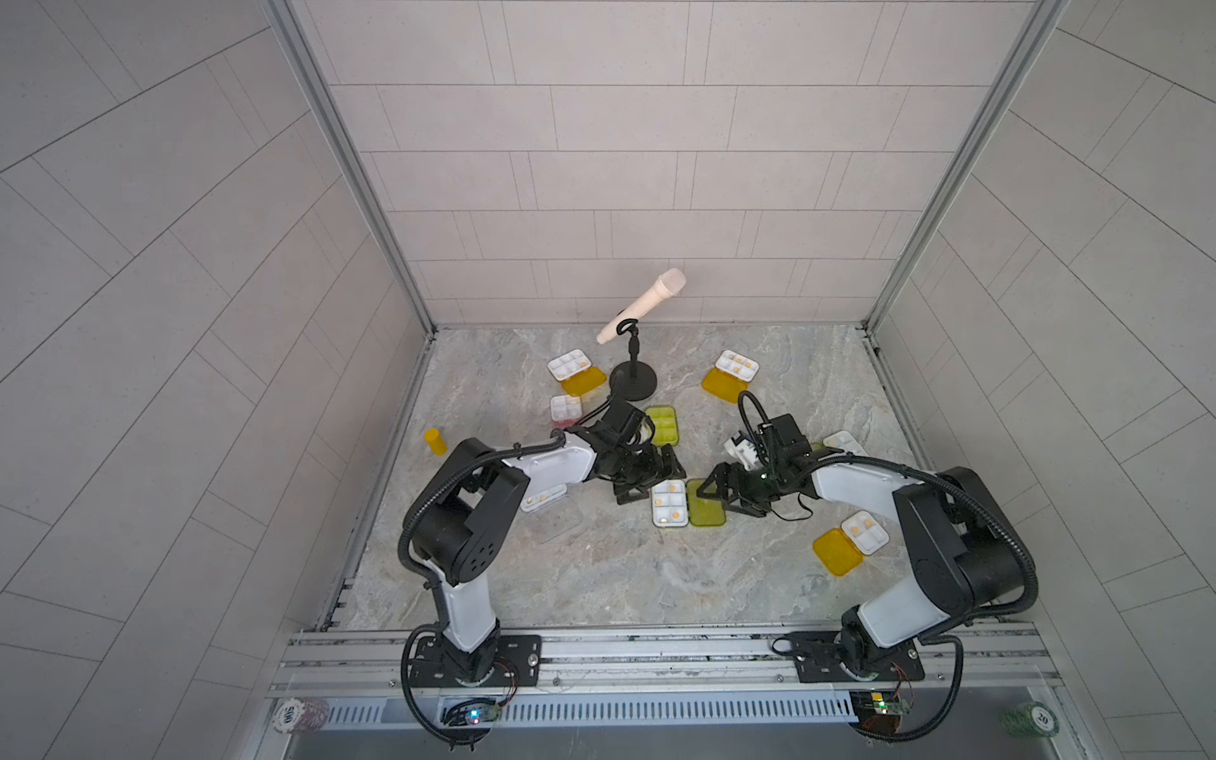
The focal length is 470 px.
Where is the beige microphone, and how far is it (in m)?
(673, 282), 0.873 m
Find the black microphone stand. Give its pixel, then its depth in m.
(634, 380), 1.099 m
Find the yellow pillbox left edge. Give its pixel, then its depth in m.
(440, 441), 0.987 m
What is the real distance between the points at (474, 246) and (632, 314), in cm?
42.6
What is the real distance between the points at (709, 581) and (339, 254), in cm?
93.1
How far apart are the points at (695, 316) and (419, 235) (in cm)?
69.3
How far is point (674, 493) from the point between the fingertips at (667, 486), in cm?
4.0
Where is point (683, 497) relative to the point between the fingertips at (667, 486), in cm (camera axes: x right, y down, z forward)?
3.2, 2.7, 1.6
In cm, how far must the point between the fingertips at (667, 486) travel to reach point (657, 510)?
5.2
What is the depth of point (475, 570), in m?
0.499
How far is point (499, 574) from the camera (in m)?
0.827
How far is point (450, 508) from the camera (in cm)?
49.8
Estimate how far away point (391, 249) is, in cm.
105.0
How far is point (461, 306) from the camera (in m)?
1.218
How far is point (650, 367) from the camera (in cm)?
113.3
